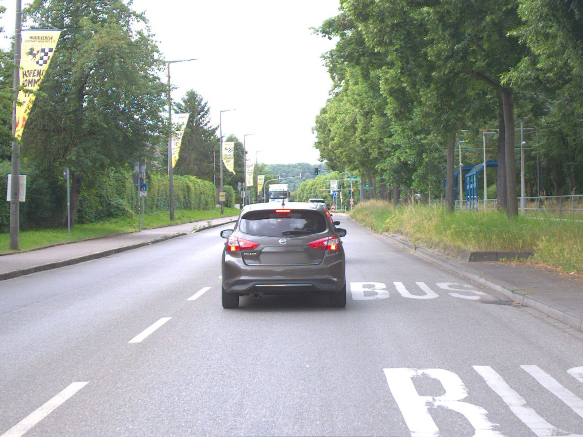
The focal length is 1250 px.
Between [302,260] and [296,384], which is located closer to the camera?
[296,384]

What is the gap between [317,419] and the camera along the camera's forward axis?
28.8 feet

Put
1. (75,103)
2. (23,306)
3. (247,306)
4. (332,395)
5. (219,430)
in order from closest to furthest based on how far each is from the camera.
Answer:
1. (219,430)
2. (332,395)
3. (247,306)
4. (23,306)
5. (75,103)

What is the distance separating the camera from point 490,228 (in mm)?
29377

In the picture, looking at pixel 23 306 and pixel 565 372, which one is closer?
pixel 565 372

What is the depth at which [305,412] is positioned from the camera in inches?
356

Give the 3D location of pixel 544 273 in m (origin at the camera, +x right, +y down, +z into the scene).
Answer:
(4.77, 1.03, 23.51)

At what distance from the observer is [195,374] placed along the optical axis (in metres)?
11.1

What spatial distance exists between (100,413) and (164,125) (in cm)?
4974

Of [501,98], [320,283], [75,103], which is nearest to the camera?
[320,283]

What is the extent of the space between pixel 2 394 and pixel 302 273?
7078 millimetres

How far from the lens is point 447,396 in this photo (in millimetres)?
9791

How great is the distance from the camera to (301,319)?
16159mm

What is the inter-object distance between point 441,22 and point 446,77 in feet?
18.2

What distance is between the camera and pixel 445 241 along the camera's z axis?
1448 inches

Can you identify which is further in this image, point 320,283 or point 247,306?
point 247,306

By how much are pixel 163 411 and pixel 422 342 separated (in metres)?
5.08

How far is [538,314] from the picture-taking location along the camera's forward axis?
16871 mm

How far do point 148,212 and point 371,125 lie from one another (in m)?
14.3

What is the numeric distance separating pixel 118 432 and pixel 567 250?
18827mm

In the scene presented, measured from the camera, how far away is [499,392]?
9.99 m

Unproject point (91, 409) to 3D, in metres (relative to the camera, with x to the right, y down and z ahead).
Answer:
(-1.48, 1.41, 9.29)

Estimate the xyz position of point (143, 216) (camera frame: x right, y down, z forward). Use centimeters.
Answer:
(-858, -9, 7230)
